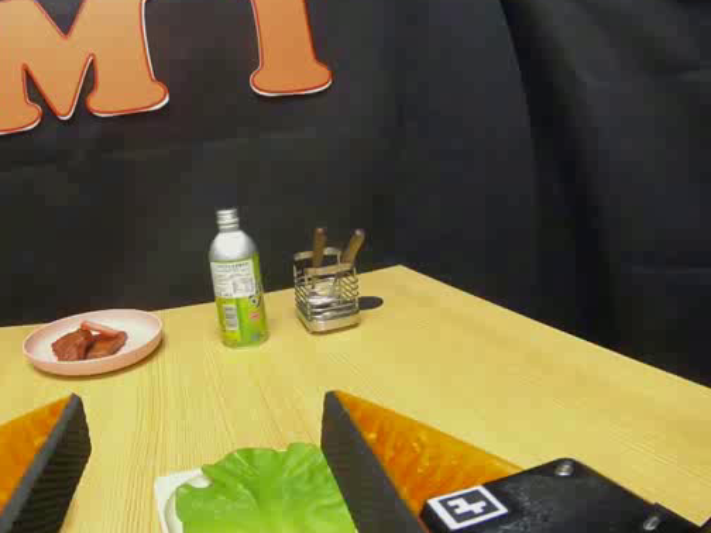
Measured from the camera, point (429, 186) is 34.6 inches away.
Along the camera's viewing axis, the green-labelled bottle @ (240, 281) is 21.4 inches out.
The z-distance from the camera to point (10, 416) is 14.2 inches.
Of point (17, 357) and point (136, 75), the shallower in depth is point (17, 357).
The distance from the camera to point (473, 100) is 33.2 inches.
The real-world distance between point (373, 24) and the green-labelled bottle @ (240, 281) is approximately 25.1 inches.
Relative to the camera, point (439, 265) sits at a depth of 36.5 inches.
